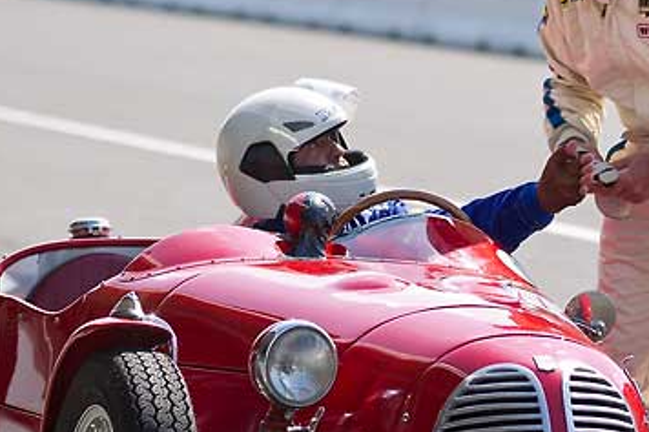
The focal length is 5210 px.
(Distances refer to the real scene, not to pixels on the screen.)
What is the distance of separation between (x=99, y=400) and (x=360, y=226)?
229 centimetres

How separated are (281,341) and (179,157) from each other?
2474cm

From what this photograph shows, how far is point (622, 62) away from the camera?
1668cm

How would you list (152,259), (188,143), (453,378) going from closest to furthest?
(453,378) → (152,259) → (188,143)

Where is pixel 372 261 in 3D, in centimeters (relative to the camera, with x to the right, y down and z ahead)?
(13, 13, 1442)

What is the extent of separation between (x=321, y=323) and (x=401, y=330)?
36 cm

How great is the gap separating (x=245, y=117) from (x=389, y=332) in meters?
3.01

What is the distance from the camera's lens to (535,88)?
43.8 meters

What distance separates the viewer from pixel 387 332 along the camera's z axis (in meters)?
12.8

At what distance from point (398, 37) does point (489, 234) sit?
34533mm

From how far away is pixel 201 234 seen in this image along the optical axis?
14.7m

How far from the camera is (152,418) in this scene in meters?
12.2

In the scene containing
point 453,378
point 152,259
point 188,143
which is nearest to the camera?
point 453,378

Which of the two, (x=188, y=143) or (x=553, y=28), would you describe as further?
(x=188, y=143)

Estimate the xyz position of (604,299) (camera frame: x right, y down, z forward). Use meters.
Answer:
(0.81, 0.24, 15.10)

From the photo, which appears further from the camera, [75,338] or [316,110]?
[316,110]

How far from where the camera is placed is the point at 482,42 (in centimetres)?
4949

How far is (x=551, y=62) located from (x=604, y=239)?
0.63 m

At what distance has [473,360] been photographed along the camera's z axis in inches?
487

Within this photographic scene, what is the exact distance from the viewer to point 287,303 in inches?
528

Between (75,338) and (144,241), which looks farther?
(144,241)

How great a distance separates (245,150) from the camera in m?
15.7

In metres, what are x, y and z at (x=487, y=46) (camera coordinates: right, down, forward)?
(1.54, -1.60, 49.33)
